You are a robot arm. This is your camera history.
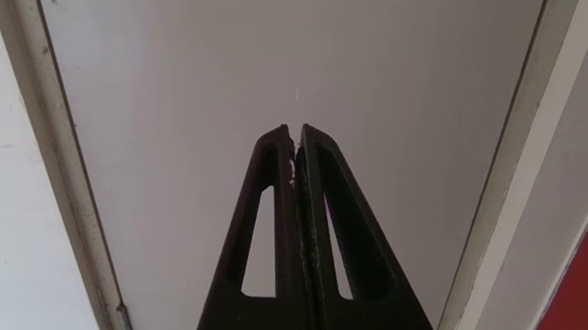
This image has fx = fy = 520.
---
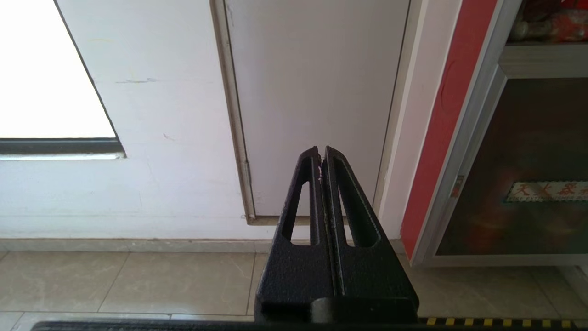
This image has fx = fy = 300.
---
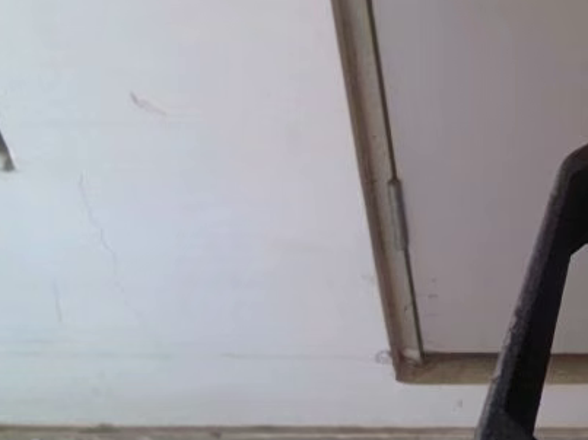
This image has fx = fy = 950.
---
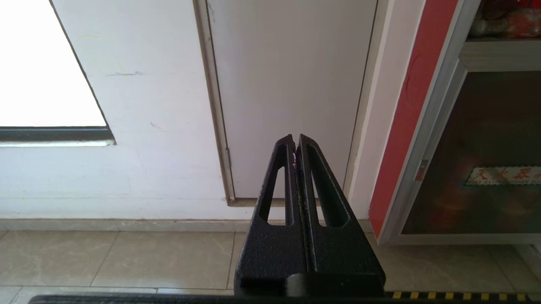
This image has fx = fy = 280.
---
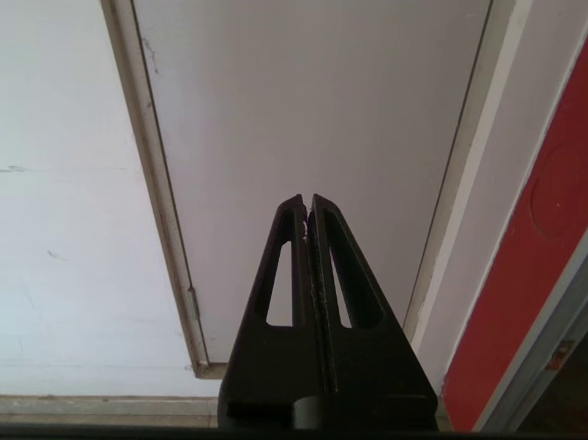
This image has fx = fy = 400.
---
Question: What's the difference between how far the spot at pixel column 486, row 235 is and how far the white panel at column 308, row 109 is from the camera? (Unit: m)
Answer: 0.121

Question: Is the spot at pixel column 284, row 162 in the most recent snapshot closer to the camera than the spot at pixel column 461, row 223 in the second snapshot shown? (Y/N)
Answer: Y

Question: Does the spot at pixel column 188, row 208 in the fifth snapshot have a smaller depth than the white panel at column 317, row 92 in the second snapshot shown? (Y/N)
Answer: Y

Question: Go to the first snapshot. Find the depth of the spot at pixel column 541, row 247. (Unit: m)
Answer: 0.721

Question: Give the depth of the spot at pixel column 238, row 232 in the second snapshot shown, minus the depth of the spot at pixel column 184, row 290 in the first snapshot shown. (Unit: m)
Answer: 0.597

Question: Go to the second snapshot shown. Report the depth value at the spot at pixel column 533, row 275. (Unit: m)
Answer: 1.270

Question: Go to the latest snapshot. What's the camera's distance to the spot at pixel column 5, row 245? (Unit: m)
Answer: 0.796

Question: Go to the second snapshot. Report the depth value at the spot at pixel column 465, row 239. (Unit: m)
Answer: 1.075

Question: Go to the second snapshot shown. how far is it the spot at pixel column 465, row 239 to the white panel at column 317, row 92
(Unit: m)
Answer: 0.748

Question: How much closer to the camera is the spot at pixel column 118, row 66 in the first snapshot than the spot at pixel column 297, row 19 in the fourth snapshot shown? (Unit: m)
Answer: 0.297

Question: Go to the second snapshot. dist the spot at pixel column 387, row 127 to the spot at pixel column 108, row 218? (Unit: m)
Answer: 1.290

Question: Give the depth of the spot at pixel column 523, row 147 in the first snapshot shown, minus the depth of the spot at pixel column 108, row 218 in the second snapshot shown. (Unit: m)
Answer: -0.705

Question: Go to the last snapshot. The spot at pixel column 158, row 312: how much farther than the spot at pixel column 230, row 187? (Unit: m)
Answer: 0.174

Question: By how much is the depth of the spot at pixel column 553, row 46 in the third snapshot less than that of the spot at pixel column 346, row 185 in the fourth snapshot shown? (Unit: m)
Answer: 0.261

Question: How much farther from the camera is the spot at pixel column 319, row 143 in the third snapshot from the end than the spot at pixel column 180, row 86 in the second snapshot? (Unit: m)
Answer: 0.179

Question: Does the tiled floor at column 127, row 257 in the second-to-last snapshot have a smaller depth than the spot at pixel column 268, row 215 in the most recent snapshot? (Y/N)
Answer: N

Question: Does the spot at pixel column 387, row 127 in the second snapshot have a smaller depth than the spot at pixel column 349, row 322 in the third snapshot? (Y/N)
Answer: Y

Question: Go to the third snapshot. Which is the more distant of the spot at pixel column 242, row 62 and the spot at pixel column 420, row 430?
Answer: spot at pixel column 420, row 430

